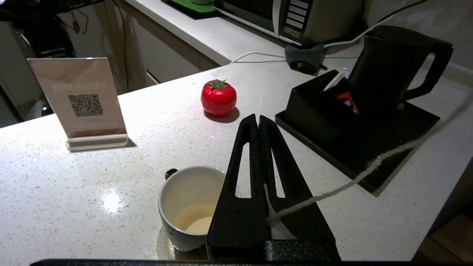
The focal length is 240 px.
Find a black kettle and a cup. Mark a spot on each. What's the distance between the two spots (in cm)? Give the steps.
Black kettle: pixel (398, 48), depth ≈ 47.4 cm
Cup: pixel (189, 193), depth ≈ 31.5 cm
Difference across the image ≈ 45.1 cm
Depth difference = 47.4 - 31.5 = 15.9 cm
Total distance = √(difference across the image² + depth difference²) = √(45.1² + 15.9²) = 47.8 cm
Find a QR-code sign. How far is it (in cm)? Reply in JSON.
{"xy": [86, 104], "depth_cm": 39.8}
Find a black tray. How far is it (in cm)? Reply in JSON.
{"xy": [404, 124], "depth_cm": 56.2}
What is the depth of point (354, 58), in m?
0.865
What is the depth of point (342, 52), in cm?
88.9
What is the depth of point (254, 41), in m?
0.882
